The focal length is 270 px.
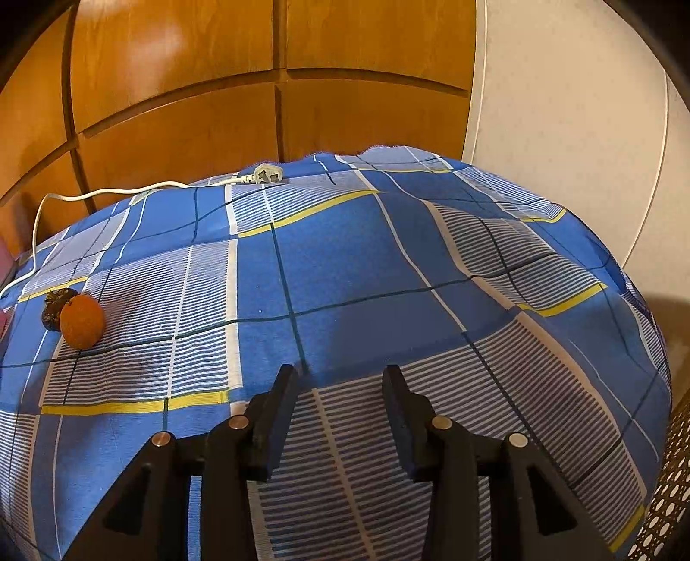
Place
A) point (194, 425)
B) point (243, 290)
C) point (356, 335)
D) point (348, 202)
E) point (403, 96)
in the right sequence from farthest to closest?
point (403, 96) > point (348, 202) > point (243, 290) > point (356, 335) > point (194, 425)

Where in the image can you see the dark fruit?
[54, 309]

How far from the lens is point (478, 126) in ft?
1.35

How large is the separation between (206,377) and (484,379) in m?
0.15

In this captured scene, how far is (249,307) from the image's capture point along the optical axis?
158 millimetres

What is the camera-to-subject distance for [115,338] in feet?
0.44

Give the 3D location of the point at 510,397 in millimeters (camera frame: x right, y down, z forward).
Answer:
(89, 50, 111)

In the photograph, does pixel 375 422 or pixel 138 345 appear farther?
pixel 138 345

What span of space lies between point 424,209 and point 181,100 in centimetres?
39.4

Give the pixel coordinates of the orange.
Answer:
(82, 322)

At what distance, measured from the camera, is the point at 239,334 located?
0.14 metres

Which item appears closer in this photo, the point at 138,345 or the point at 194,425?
the point at 194,425

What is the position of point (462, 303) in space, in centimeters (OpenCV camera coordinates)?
(8.2, 0.1, 16.3)

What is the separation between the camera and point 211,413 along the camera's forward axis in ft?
0.35

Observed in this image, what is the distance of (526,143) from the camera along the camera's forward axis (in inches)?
12.78

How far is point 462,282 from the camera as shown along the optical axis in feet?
0.58

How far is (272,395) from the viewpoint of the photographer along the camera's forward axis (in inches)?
3.59

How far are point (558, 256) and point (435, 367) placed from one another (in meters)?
0.16

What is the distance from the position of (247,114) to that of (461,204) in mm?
344
